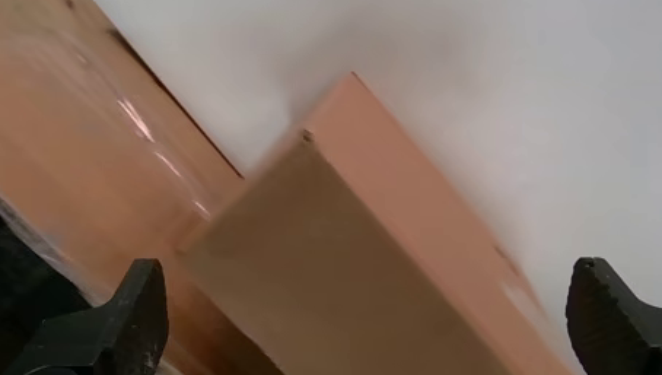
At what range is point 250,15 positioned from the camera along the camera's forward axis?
0.29m

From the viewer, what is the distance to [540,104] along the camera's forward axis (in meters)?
0.31

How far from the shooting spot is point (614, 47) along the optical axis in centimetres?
29.9

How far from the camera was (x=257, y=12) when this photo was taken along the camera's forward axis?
0.29m

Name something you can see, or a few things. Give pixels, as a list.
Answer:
- small box [381, 307]

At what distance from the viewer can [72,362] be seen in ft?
0.36

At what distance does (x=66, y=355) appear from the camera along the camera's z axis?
111mm

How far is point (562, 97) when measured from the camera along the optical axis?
12.06 inches

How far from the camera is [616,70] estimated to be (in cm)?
30.2

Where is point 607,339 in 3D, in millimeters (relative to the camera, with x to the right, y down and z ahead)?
(60, 33, 137)
